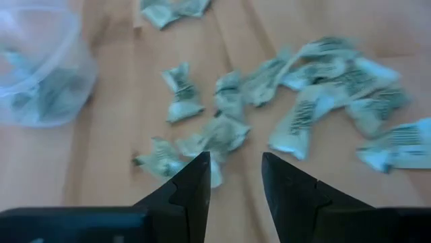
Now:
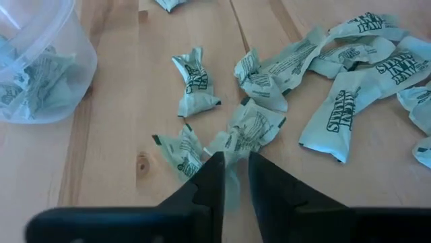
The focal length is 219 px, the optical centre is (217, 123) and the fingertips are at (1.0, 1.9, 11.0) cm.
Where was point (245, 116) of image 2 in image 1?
[216, 126]
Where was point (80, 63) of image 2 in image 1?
[81, 75]
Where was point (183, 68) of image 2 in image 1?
[172, 80]
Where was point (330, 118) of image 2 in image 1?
[293, 124]
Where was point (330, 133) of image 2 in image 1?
[292, 136]
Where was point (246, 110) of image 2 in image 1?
[217, 122]
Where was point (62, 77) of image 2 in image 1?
[66, 86]
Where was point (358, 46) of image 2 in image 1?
[320, 64]
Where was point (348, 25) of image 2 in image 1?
[311, 45]
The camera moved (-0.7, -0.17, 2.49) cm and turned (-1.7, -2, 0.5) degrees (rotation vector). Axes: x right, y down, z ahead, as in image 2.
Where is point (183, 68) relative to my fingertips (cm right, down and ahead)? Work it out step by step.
Match in image 1: (172, 80)
Lens distortion: small
Corrected for the turn = (172, 80) rotated by (1.7, 2, -0.5) degrees = (179, 74)
Disparity in y = 74 - 68 = 6 px, too small to triangulate
Depth by eye ≈ 14.8 cm
Right of the camera = (x - centre x) · depth / focal length = (183 - 217) · 14.8 / 219 = -2.3 cm
Down from the camera = (y - centre y) · depth / focal length = (68 - 123) · 14.8 / 219 = -3.7 cm
Offset = (right, down, depth) - fingertips = (-2.3, -3.7, 14.8) - (1.0, 1.9, 11.0) = (-3.3, -5.6, 3.8) cm
If I closed now, would that point be between the fingertips? no
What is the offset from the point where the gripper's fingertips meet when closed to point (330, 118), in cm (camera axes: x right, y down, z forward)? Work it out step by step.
Match in image 1: (293, 124)
Lens distortion: small
Corrected for the turn = (293, 124) rotated by (1.7, 2, -0.5) degrees = (302, 117)
Disparity in x = 302 - 330 = -28 px
Pixels from centre = 302 - 217 = 85 px
Depth = (focal length · move right - pixels from centre · move ahead) / disparity = (219 · (-0.7) - 85 · 2.49) / (-28) = (-153.3 - 211.65) / (-28) = -364.95 / (-28) = 13.0 cm
Right of the camera = (x - centre x) · depth / focal length = (330 - 217) · 13.0 / 219 = 6.7 cm
Down from the camera = (y - centre y) · depth / focal length = (118 - 123) · 13.0 / 219 = -0.3 cm
Offset = (right, down, depth) - fingertips = (6.7, -0.3, 13.0) - (1.0, 1.9, 11.0) = (5.7, -2.2, 2.0) cm
If I closed now, would that point be between the fingertips? no
